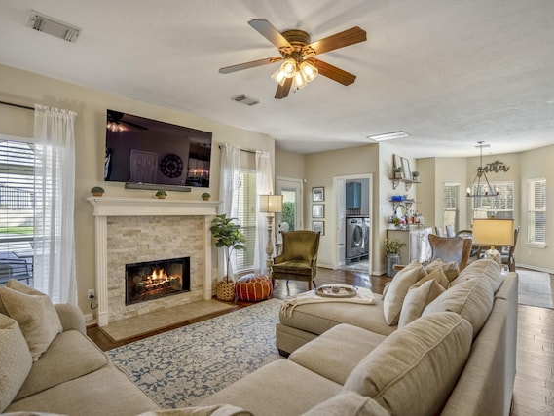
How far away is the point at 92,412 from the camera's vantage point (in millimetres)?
1252

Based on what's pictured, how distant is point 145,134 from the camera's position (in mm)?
3745

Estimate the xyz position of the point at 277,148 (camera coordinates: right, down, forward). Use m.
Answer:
(0.00, -1.29, 6.60)

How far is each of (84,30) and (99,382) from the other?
8.03ft

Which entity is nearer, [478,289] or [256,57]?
[478,289]

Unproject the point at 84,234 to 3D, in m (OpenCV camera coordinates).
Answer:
(-2.15, 0.29, 3.43)

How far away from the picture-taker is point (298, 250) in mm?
4980

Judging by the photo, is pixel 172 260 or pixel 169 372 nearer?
pixel 169 372

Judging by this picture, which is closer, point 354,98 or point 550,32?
point 550,32

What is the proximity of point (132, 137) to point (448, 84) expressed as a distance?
360 cm

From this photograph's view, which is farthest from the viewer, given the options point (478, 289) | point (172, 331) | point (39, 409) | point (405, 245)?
point (405, 245)

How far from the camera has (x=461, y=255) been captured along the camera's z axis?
4.33 m

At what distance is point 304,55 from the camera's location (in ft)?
7.49

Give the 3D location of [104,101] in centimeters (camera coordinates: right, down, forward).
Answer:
(-201, -124, 358)

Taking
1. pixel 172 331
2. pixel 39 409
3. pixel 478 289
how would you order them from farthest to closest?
pixel 172 331
pixel 478 289
pixel 39 409

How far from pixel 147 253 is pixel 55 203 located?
118 cm

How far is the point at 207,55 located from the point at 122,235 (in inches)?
91.9

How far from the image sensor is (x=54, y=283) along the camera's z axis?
3.12 m

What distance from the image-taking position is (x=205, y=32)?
2.36 metres

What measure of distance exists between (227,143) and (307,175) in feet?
9.45

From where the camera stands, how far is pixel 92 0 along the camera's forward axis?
2.01 meters

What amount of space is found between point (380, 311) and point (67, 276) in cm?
310

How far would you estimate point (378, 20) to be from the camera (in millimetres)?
2155
